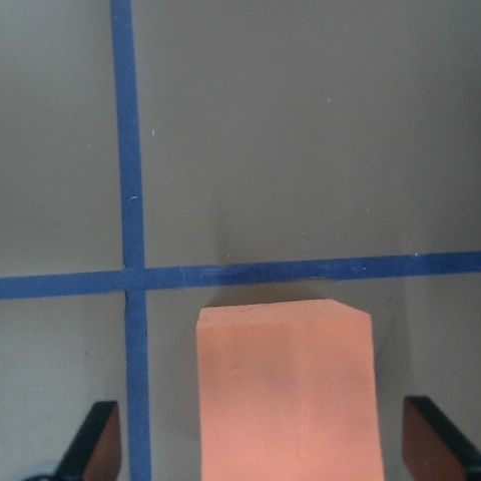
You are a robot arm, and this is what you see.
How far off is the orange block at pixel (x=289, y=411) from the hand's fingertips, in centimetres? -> 1.3 cm
